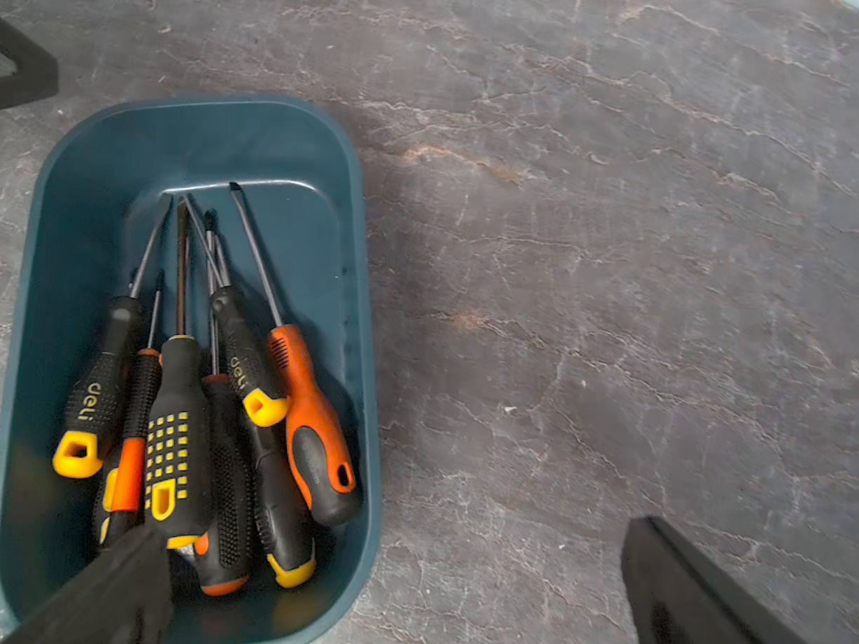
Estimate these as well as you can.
Which way should I jog the tool to line it up with the storage box @ x=197, y=140, left or right?
left
How far are the tips of the gripper jaws from the orange-handled screwdriver @ x=313, y=424, in centimeters? Number only.
16.0
How far is it, along the gripper's heading, from the fingertips to the storage box @ x=197, y=140, in centimeters? Number only.
23.1
